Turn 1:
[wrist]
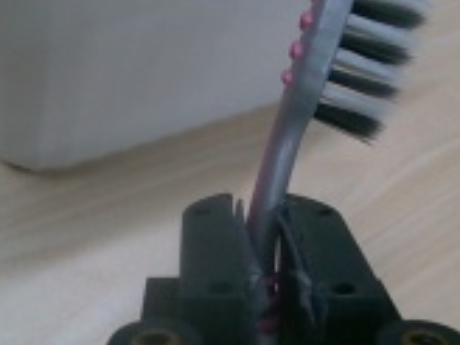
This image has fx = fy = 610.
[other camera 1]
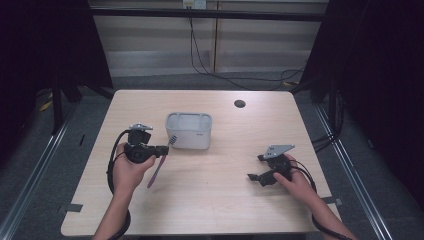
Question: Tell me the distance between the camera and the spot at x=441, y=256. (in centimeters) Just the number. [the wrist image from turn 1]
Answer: 25.7

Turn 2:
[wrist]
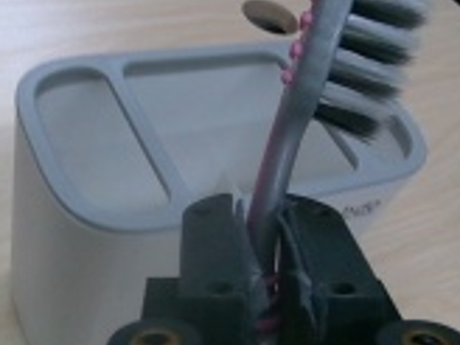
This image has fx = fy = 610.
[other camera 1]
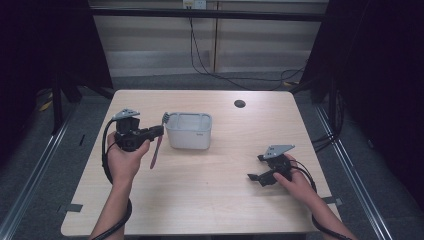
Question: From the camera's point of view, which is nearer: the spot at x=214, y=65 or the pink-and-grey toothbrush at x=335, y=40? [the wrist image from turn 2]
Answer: pink-and-grey toothbrush at x=335, y=40

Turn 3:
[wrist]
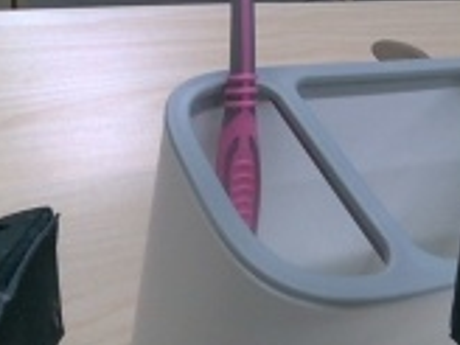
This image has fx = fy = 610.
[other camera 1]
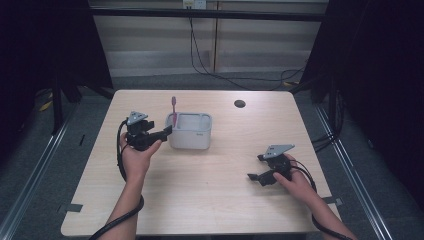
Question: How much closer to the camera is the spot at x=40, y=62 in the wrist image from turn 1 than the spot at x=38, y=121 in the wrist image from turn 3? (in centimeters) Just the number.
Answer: 15.0

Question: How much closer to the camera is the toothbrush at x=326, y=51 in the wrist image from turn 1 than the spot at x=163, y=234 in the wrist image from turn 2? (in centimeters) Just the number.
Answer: 8.3

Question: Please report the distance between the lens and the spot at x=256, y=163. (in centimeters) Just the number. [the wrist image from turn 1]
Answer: 24.4

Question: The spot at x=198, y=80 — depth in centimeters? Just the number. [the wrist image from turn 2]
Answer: 24.8

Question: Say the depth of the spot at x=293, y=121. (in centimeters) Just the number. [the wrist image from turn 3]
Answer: 15.8

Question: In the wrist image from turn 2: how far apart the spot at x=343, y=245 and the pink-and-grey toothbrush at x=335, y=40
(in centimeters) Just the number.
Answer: 3.1

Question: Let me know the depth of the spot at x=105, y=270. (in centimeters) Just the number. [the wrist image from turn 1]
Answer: 20.4

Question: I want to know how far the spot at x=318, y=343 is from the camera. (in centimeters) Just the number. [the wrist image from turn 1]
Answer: 7.7

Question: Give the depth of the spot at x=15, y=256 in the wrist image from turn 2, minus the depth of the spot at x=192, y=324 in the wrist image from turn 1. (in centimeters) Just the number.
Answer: 16.1

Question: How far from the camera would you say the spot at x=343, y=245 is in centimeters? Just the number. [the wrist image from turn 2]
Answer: 9.1

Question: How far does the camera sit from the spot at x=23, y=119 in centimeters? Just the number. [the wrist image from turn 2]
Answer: 18.5

